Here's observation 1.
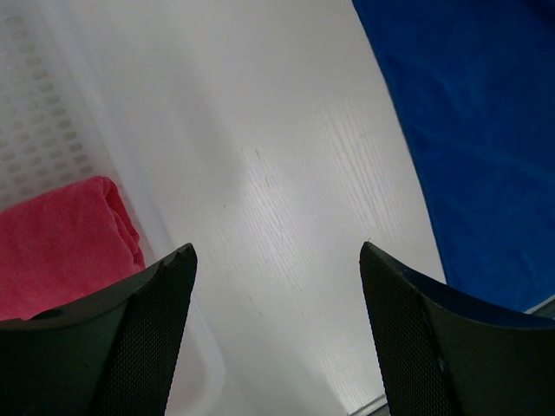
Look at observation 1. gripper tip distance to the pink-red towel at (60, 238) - 169 millimetres
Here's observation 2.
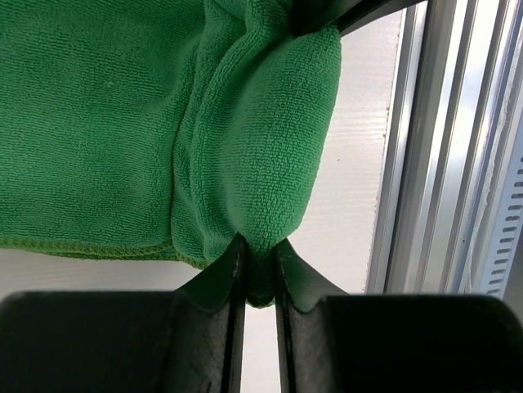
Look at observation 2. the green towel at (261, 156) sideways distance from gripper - right 1 millimetre
